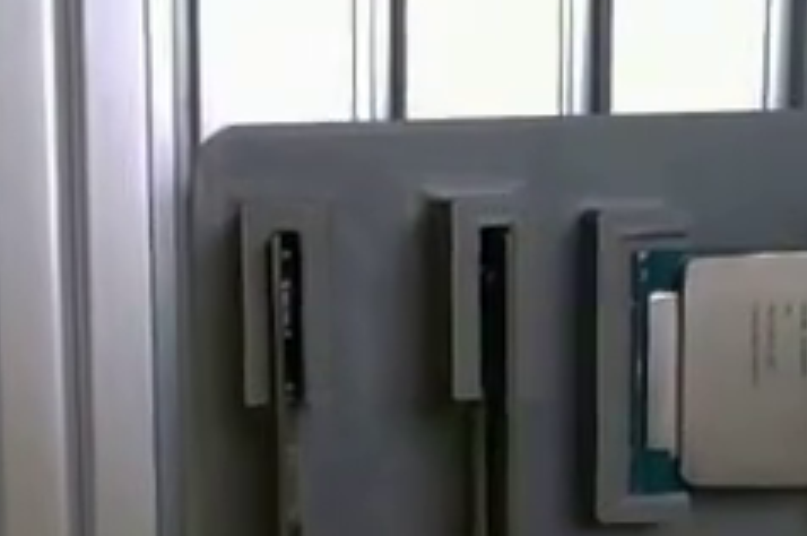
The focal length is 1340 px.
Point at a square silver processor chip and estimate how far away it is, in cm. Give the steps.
Position in the image: (784, 327)
Edge pixels: (784, 252), (784, 486)
Size in pixels = 486 − 252 = 234 px
Real size ≈ 4.3 cm
Distance = focal length × real size ÷ size in pixels = 1340 × 4.3 ÷ 234 = 24.6 cm
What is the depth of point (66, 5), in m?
0.256
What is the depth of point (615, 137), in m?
0.250
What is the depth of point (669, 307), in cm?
24.0
